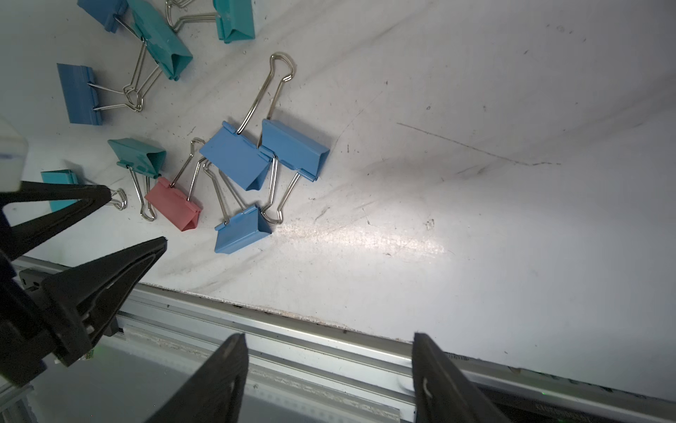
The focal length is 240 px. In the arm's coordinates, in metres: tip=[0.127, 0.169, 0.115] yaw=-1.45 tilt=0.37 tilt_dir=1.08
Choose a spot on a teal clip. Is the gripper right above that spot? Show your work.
Teal clip: at (167, 49)
Spot straight below the gripper: (370, 247)
Error right in the picture ≈ -0.161 m
Error up in the picture ≈ 0.139 m
Picture right, in the arm's axes = (cos(yaw), sin(yaw)) = (cos(-1.45), sin(-1.45)) = (0.121, -0.993)
Picture up, in the arm's axes = (-sin(yaw), cos(yaw)) = (0.993, 0.121)
Move = error right × picture right + error up × picture up = -0.161 × (0.121, -0.993) + 0.139 × (0.993, 0.121) = (0.119, 0.177) m
Target = tip + move = (0.127, 0.169) + (0.119, 0.177) = (0.246, 0.346) m
Distance to move = √(0.119² + 0.177²) = 0.213 m
Lined up (within 0.02 m)? 0.213 ≥ 0.02, so no
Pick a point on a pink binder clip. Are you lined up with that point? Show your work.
Pink binder clip: at (172, 203)
Spot straight below the gripper: (370, 247)
Error right in the picture ≈ -0.191 m
Error up in the picture ≈ 0.021 m
Picture right, in the arm's axes = (cos(yaw), sin(yaw)) = (cos(-1.45), sin(-1.45)) = (0.121, -0.993)
Picture up, in the arm's axes = (-sin(yaw), cos(yaw)) = (0.993, 0.121)
Move = error right × picture right + error up × picture up = -0.191 × (0.121, -0.993) + 0.021 × (0.993, 0.121) = (-0.002, 0.192) m
Target = tip + move = (0.127, 0.169) + (-0.002, 0.192) = (0.125, 0.361) m
Distance to move = √((-0.002)² + 0.192²) = 0.192 m
Lined up (within 0.02 m)? 0.192 ≥ 0.02, so no
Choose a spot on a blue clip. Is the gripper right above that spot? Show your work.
Blue clip: at (76, 77)
Spot straight below the gripper: (370, 247)
Error right in the picture ≈ -0.283 m
Error up in the picture ≈ 0.130 m
Picture right, in the arm's axes = (cos(yaw), sin(yaw)) = (cos(-1.45), sin(-1.45)) = (0.121, -0.993)
Picture up, in the arm's axes = (-sin(yaw), cos(yaw)) = (0.993, 0.121)
Move = error right × picture right + error up × picture up = -0.283 × (0.121, -0.993) + 0.130 × (0.993, 0.121) = (0.095, 0.297) m
Target = tip + move = (0.127, 0.169) + (0.095, 0.297) = (0.222, 0.466) m
Distance to move = √(0.095² + 0.297²) = 0.312 m
Lined up (within 0.02 m)? 0.312 ≥ 0.02, so no
